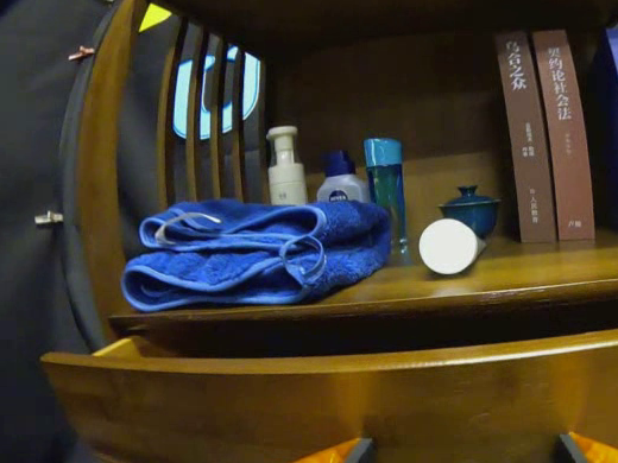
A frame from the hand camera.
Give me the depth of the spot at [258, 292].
231 mm
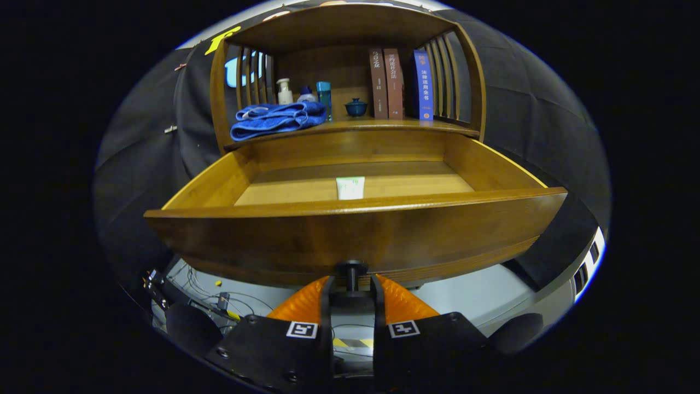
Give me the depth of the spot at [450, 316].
61 mm
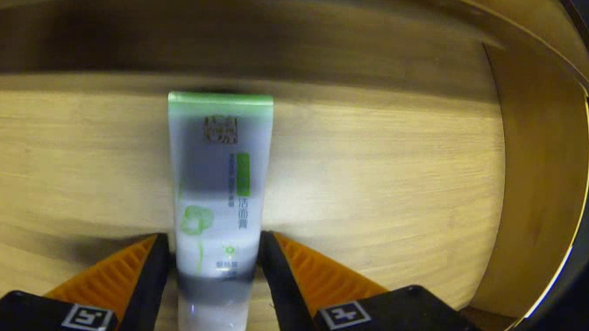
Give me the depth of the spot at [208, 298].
122 mm
